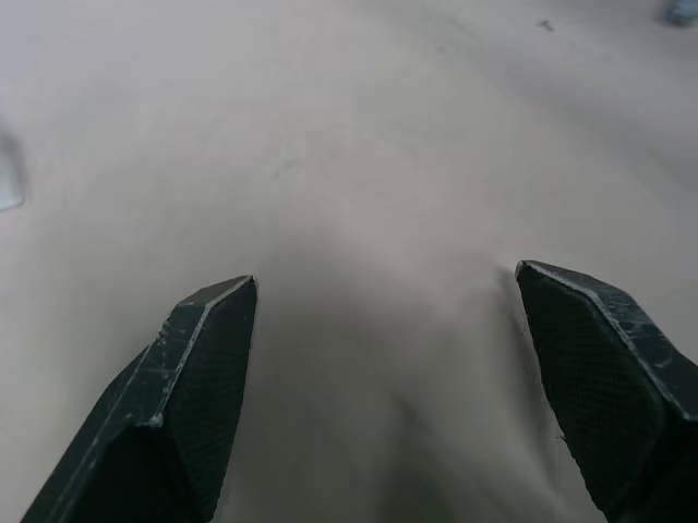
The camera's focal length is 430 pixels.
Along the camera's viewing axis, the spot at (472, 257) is 11.2 centimetres out.
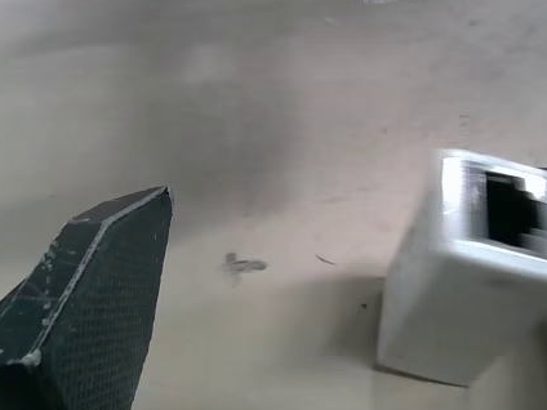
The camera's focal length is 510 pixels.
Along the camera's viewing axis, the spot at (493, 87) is 12.6 centimetres out.
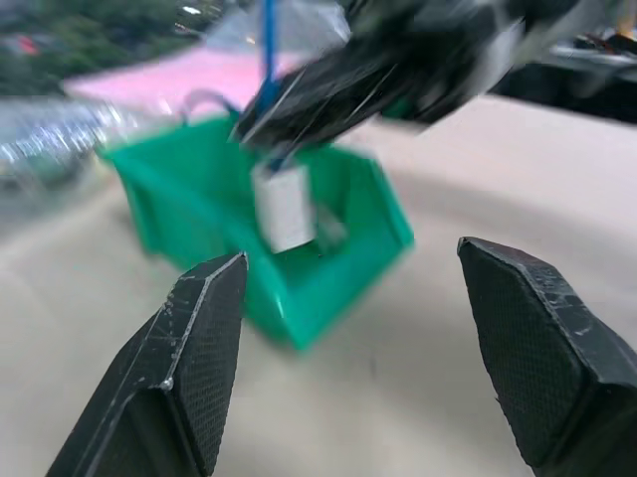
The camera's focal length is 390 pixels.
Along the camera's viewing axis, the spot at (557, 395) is 6.2 centimetres out.
